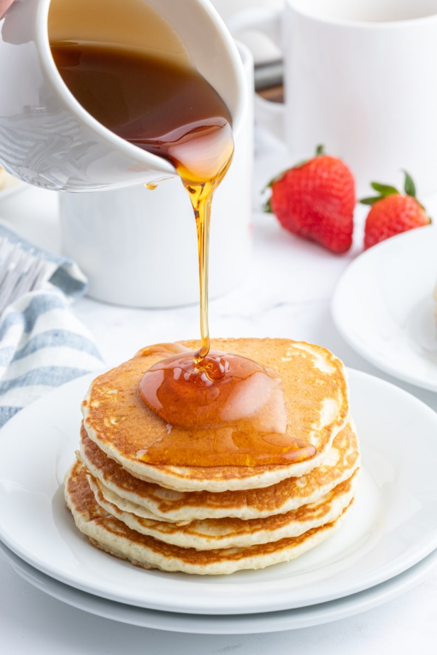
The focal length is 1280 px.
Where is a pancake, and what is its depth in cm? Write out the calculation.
Position in the image: (175, 554)
Opposite edges: (75, 520), (320, 542)
Size in pixels = √((320 - 75)² + (542 - 520)²) = 246 px
Real size ≈ 8.1 cm
Depth = focal length × real size / size in pixels = 1280 × 8.1 / 246 = 42.1 cm
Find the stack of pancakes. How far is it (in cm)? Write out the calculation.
Position in the image: (214, 493)
Opposite edges: (68, 498), (355, 446)
Size in pixels = √((355 - 68)² + (498 - 446)²) = 292 px
Real size ≈ 9.7 cm
Depth = focal length × real size / size in pixels = 1280 × 9.7 / 292 = 42.5 cm
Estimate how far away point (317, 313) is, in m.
0.595
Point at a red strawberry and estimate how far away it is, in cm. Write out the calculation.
Position in the image: (316, 201)
Opposite edges: (297, 164), (343, 251)
Size in pixels = √((343 - 297)² + (251 - 164)²) = 98 px
Real size ≈ 4.9 cm
Depth = focal length × real size / size in pixels = 1280 × 4.9 / 98 = 64.0 cm
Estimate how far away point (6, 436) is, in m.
0.466
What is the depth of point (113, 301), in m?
0.605
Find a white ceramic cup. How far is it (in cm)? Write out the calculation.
Position in the image: (164, 232)
Opposite edges: (87, 275), (250, 180)
Size in pixels = √((250 - 87)² + (275 - 180)²) = 189 px
Real size ≈ 8.7 cm
Depth = focal length × real size / size in pixels = 1280 × 8.7 / 189 = 58.9 cm
